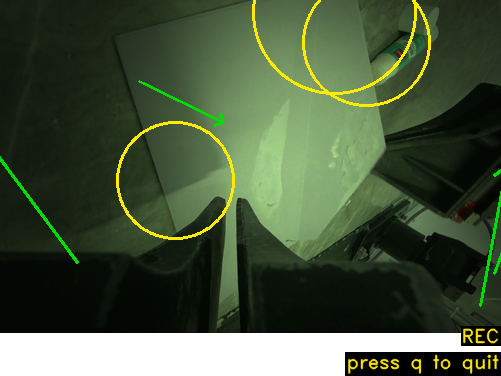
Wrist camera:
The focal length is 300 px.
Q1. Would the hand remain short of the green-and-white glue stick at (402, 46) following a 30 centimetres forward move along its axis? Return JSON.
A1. {"value": false}

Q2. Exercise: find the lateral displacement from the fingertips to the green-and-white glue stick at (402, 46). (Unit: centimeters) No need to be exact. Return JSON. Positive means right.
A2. {"right_cm": 13}

